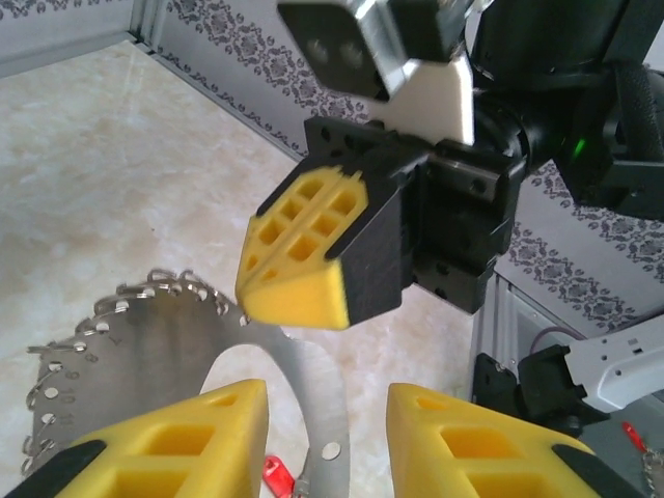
How much farther forward along the gripper's axis is the green light at (579,147) than the fingertips? Answer in mm. -> 148
Determine if the end effector, advanced 90 millimetres along its pointing direction, would still be short of the red key at (277,477). -> Yep
Is the red key at (277,477) to the gripper's left or to its right? -> left
What's the lateral misalignment of the green light at (579,147) relative to the jaws? Answer in mm. -> right: 133
